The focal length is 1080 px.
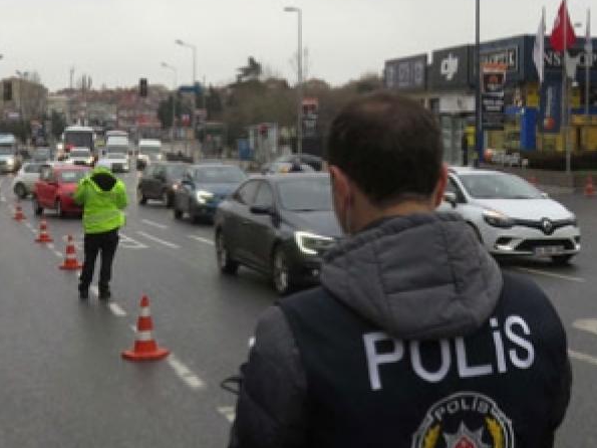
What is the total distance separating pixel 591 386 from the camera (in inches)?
319

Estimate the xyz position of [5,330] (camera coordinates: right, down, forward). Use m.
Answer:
(-2.97, 1.09, 10.97)

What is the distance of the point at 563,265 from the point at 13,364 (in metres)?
10.0

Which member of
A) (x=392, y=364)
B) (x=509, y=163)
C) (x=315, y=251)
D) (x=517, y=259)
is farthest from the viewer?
(x=509, y=163)

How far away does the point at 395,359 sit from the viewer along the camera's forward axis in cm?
197

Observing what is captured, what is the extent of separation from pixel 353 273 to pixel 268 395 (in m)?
0.27

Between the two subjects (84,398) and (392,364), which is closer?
(392,364)

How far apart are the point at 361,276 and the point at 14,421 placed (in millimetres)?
5730

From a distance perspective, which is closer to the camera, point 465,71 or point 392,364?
point 392,364

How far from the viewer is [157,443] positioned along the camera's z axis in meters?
6.63

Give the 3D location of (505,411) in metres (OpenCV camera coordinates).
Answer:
(0.40, 0.36, 2.09)

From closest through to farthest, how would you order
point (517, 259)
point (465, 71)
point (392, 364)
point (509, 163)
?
point (392, 364), point (517, 259), point (509, 163), point (465, 71)

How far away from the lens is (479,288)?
2.05m

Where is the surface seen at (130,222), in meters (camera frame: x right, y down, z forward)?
(-4.29, -0.04, 27.74)

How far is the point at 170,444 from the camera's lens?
21.7 ft

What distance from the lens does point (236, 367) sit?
9.04 m

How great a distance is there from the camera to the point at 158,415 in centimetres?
736

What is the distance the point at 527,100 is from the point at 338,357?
174ft

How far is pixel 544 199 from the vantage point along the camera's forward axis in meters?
17.7

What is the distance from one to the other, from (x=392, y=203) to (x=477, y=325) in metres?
0.29

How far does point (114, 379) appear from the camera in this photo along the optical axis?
8591mm

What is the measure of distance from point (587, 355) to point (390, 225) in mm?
7762

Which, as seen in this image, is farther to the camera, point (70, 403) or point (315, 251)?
point (315, 251)
